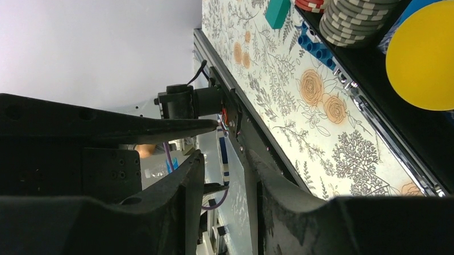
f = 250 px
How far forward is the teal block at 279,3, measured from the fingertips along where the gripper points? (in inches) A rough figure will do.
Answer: around 8 inches
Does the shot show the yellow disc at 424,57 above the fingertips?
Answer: yes
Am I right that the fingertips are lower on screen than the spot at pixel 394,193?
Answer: no
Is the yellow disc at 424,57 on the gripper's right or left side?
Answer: right
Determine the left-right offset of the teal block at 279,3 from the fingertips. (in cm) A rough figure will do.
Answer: right by 6 centimeters
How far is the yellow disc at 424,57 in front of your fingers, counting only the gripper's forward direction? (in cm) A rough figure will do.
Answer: around 2 centimeters
